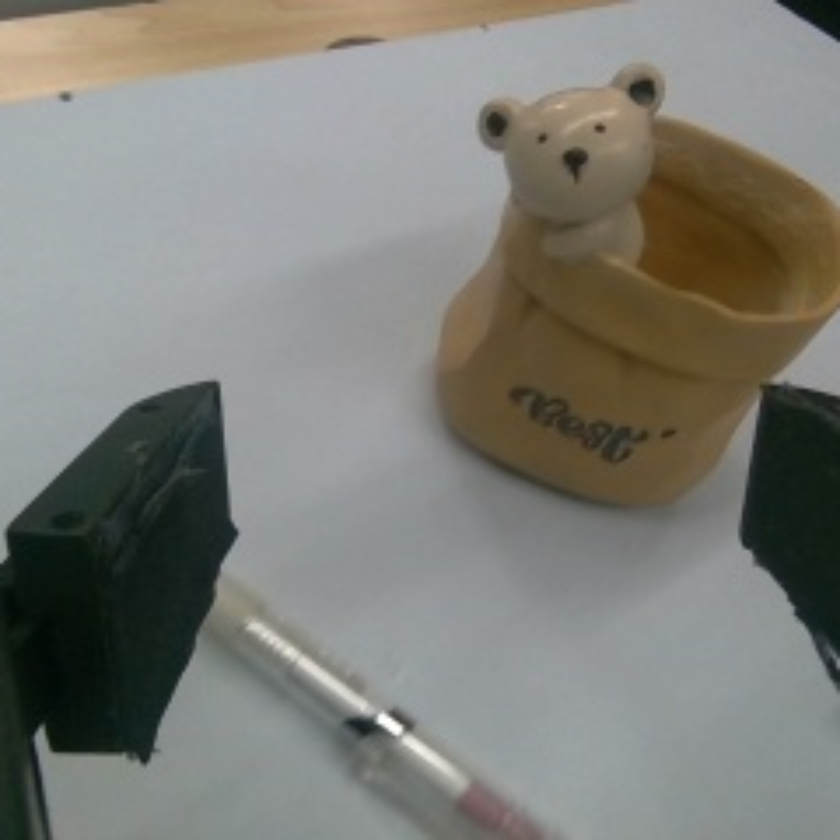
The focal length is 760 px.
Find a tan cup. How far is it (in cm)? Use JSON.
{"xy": [607, 358], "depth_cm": 16.7}
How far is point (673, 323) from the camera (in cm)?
15.6
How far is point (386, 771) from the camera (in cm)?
16.2
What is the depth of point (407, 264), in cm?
26.2
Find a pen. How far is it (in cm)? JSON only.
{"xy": [407, 764], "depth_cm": 16.3}
